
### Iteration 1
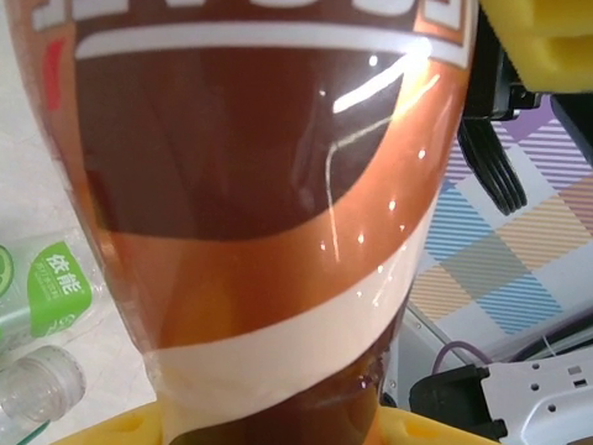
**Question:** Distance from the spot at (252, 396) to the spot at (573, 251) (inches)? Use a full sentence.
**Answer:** Measured point to point, the spot at (573, 251) and the spot at (252, 396) are 26.9in apart.

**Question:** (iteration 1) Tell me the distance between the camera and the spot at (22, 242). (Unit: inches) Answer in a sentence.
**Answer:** The camera's distance to the spot at (22, 242) comes out to 10.9in.


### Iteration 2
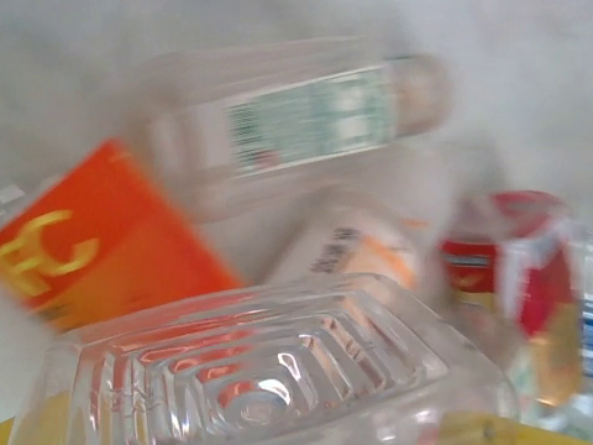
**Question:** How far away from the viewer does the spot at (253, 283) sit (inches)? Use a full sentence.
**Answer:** From the look of it, the spot at (253, 283) is 9.3in from the camera.


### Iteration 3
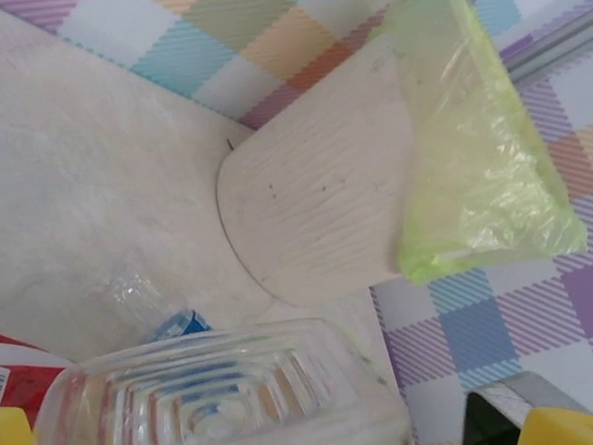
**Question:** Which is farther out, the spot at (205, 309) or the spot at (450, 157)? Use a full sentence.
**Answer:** Given the spot at (205, 309) and the spot at (450, 157), the farther one from the lens is the spot at (205, 309).

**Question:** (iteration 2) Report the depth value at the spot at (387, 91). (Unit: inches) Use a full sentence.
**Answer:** In camera coordinates, the spot at (387, 91) has a depth of 7.9in.


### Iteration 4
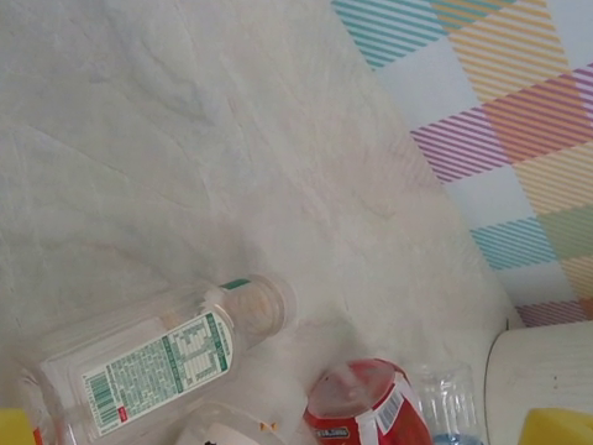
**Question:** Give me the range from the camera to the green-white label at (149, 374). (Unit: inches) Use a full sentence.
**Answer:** The camera is separated from the green-white label at (149, 374) by 7.8in.

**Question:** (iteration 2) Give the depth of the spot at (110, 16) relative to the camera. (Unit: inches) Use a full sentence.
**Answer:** The distance from the camera to the spot at (110, 16) is 7.4in.

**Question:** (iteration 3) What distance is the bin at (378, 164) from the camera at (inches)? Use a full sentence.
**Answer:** Seen from the camera, the bin at (378, 164) lies at a depth of 16.8in.

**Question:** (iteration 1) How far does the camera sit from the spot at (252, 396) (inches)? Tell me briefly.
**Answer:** From the lens, the spot at (252, 396) is about 2.4in away.

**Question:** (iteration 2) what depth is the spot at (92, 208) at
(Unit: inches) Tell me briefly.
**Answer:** The camera is separated from the spot at (92, 208) by 5.2in.

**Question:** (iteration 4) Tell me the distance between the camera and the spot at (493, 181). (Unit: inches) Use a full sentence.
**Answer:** The distance between the lens and the spot at (493, 181) is 23.8in.

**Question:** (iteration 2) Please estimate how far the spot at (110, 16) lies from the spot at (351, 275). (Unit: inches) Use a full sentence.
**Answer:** The 3D distance between the spot at (110, 16) and the spot at (351, 275) comes to 5.5in.

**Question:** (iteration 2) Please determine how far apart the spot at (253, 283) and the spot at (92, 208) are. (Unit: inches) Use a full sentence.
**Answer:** The distance separating the spot at (253, 283) and the spot at (92, 208) is roughly 4.6in.

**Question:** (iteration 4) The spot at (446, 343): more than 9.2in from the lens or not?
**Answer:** Yep.

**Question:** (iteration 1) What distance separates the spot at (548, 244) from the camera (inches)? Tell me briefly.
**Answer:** The spot at (548, 244) sits 25.3in from the camera.

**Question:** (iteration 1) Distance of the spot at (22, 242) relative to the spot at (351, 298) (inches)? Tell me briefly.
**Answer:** The spot at (351, 298) and the spot at (22, 242) are 10.8in apart.

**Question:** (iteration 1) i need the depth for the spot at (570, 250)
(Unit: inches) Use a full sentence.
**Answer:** The camera sees the spot at (570, 250) at a depth of 25.1in.

